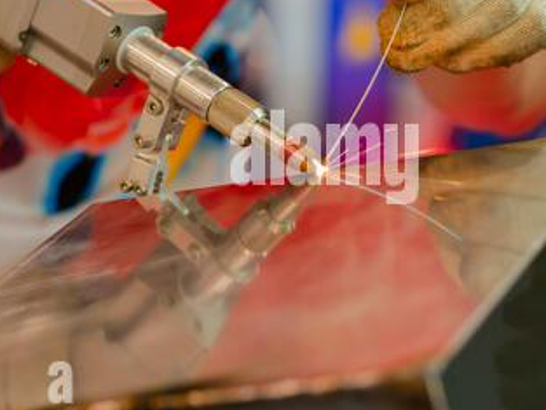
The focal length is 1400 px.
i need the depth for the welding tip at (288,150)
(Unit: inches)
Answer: around 24.9 inches
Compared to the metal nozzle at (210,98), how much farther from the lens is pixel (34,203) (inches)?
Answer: around 9.8 inches
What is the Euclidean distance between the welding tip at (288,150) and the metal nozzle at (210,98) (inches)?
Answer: around 1.8 inches
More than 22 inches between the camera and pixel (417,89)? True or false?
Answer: true
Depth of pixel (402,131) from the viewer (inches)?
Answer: around 36.5 inches
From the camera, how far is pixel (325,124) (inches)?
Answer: around 36.2 inches
